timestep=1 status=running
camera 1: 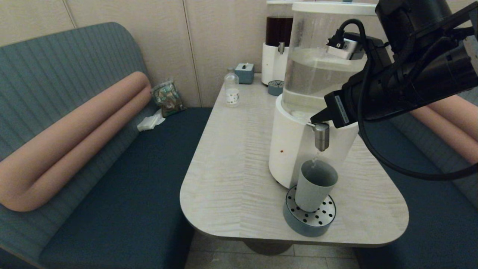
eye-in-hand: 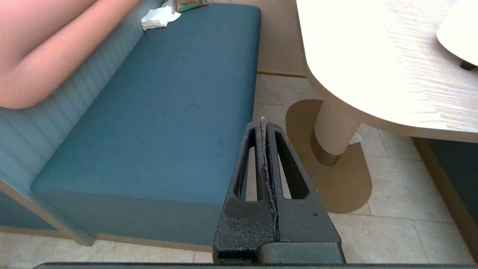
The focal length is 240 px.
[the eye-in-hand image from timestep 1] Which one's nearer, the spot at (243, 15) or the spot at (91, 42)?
The spot at (91, 42)
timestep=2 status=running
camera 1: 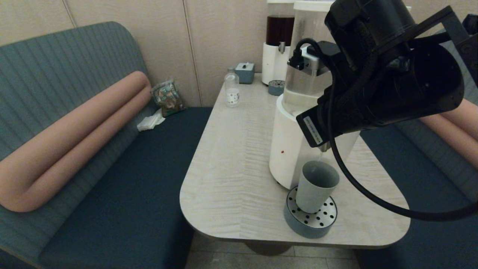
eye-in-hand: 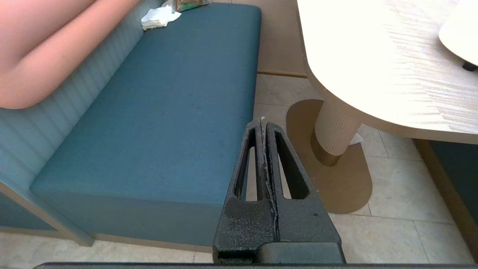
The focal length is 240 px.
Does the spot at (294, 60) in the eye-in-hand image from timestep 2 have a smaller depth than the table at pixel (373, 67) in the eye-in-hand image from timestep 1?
No
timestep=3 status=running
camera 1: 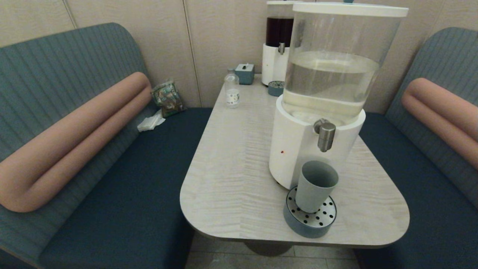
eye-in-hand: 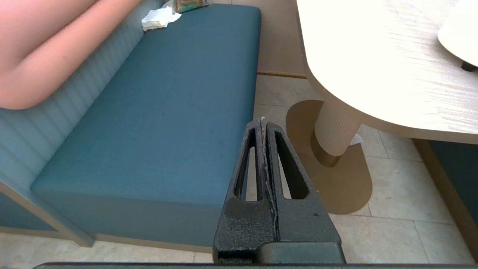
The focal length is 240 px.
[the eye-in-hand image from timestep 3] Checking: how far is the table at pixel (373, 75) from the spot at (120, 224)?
Roughly 30.7 inches
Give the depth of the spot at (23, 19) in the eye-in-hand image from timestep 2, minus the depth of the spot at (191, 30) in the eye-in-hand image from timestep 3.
-25.2 inches
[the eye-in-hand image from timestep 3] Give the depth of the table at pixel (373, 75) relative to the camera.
Roughly 16.7 inches
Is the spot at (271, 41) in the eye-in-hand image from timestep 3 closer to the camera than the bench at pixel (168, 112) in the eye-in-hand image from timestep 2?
No
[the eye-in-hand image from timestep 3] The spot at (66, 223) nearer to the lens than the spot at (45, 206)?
No
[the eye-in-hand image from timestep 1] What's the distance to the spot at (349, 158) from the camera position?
Roughly 49.3 inches
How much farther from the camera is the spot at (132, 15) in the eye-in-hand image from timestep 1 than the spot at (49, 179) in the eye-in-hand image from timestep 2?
16.7 inches
